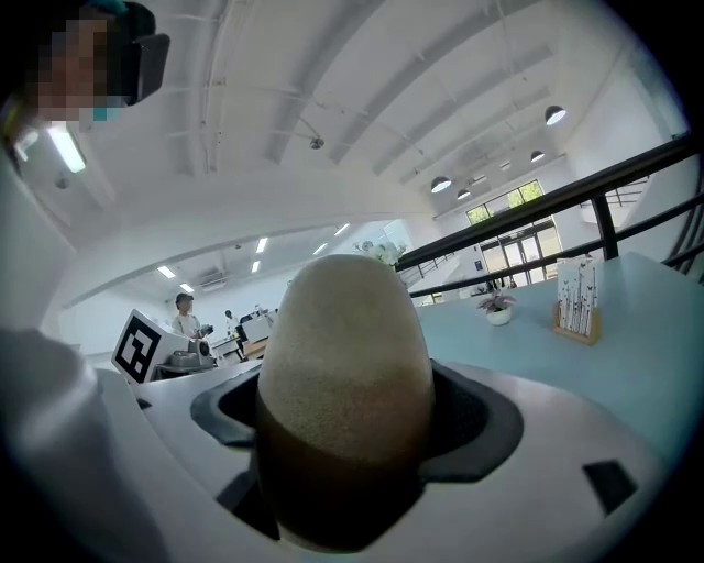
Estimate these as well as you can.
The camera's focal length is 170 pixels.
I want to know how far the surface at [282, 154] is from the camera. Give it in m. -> 2.41 meters
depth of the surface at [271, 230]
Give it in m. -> 2.44 meters
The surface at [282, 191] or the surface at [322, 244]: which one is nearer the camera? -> the surface at [282, 191]
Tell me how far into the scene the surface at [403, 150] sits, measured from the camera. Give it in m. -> 3.40 meters
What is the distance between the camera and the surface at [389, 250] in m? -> 0.54 meters
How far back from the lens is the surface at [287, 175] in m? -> 2.78 meters
